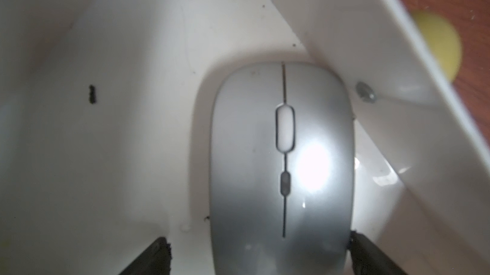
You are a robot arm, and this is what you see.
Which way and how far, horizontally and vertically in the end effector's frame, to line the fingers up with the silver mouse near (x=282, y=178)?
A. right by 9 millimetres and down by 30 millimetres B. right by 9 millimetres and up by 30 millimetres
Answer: B. right by 9 millimetres and up by 30 millimetres
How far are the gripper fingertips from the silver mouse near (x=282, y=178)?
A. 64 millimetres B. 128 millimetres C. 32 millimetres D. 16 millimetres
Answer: C. 32 millimetres
